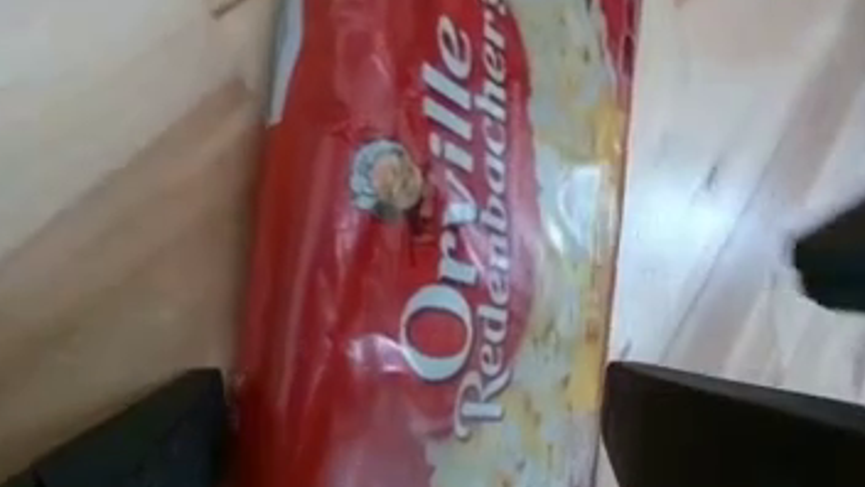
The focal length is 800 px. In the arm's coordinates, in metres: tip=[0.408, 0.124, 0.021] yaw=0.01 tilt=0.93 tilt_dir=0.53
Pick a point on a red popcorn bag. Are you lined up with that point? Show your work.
Red popcorn bag: pixel (436, 308)
Going straight down, the gripper lands at: (396, 406)
Offset right in the picture ≈ 0.007 m
Offset up in the picture ≈ 0.014 m
Picture right, in the arm's axes = (cos(yaw), sin(yaw)) = (cos(0.01), sin(0.01)) = (1.000, 0.010)
Picture up, in the arm's axes = (-sin(yaw), cos(yaw)) = (-0.010, 1.000)
Move = offset right · picture right + offset up · picture up = 0.007 · (1.000, 0.010) + 0.014 · (-0.010, 1.000) = (0.007, 0.014) m
New position = tip + move = (0.408, 0.124) + (0.007, 0.014) = (0.415, 0.138) m
Distance to move = √(0.007² + 0.014²) = 0.016 m
Lined up (within 0.02 m)? 0.016 < 0.02, so yes
